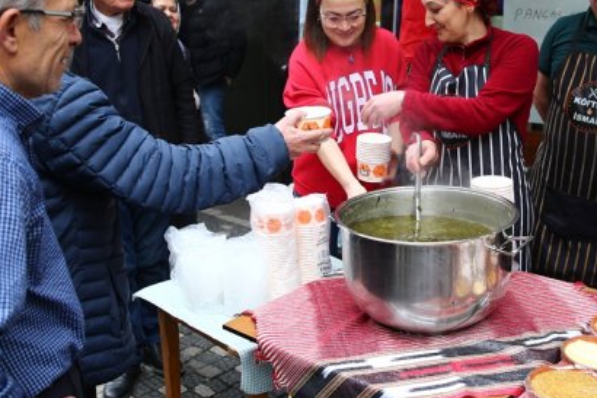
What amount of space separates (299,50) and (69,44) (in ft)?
5.63

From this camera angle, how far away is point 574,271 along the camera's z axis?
9.99 feet

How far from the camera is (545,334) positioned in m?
1.89

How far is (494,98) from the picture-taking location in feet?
8.57

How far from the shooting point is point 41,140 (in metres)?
1.82

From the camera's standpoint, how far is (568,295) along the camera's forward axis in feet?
6.95

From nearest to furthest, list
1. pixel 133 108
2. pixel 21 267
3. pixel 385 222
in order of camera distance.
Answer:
pixel 21 267 → pixel 385 222 → pixel 133 108

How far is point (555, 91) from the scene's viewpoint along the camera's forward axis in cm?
298

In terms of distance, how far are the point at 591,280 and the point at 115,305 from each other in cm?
210

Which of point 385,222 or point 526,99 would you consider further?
point 526,99

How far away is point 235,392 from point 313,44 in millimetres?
1896

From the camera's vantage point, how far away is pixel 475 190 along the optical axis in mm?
2114

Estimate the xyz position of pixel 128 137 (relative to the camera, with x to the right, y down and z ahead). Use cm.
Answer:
(-48, -18, 192)

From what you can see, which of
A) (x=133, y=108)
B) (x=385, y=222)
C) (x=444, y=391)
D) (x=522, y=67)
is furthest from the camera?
(x=133, y=108)

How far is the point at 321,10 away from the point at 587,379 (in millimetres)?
2034

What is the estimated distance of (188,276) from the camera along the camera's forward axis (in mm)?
2526

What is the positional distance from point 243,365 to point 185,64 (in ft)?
6.77

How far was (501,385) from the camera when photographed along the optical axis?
1.68m

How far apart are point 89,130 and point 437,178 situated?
5.25ft

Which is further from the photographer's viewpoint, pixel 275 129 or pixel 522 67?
pixel 522 67

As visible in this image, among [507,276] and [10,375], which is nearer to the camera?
[10,375]

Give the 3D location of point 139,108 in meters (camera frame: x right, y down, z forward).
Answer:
(-0.88, -0.51, 3.70)

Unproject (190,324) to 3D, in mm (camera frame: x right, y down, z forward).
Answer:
(-391, 453, 2514)
